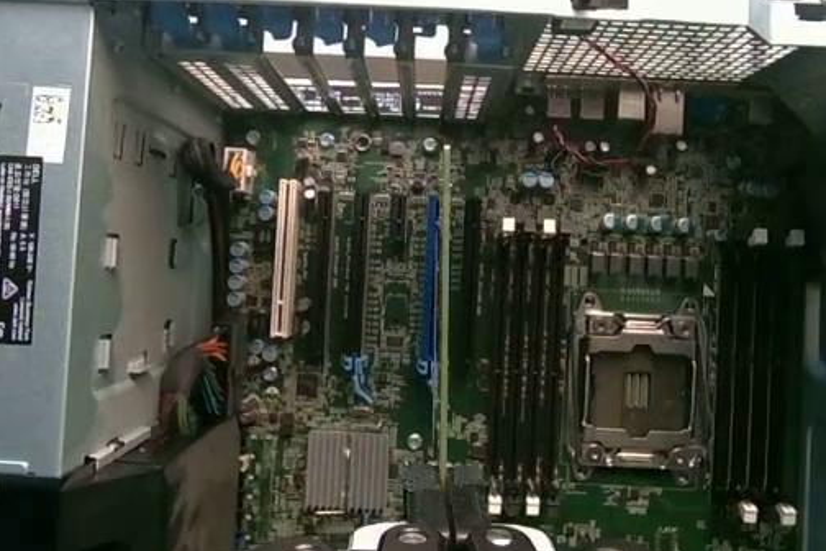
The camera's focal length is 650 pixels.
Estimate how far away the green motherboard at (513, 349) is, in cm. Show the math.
Physical span ≈ 30.2 cm
Edges: (246, 349), (790, 349)
Apparent span = 790 − 246 = 544 px
Depth = focal length × physical span ÷ apparent span = 650 × 30.2 ÷ 544 = 36.1 cm
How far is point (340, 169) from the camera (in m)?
0.367
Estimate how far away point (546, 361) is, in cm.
35.8
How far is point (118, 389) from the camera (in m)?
0.256
